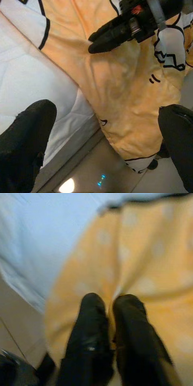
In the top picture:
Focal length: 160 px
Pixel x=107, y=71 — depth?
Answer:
Close to 304 millimeters.
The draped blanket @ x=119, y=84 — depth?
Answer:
Close to 339 millimeters.
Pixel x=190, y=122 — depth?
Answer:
Close to 76 millimeters.
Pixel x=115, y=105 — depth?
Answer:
Close to 366 millimeters.
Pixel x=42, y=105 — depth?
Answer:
Close to 88 millimeters.
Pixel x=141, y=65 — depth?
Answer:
Close to 373 millimeters.
